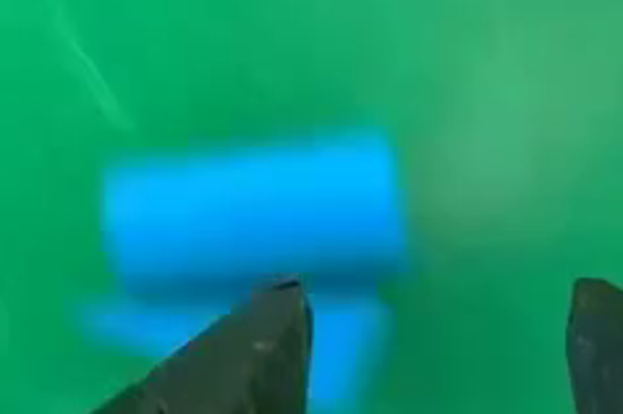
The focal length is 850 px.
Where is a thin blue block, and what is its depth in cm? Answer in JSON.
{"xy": [236, 218], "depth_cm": 19.8}
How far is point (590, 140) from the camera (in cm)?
21.3
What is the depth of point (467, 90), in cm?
21.2
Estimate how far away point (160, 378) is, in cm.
7.6
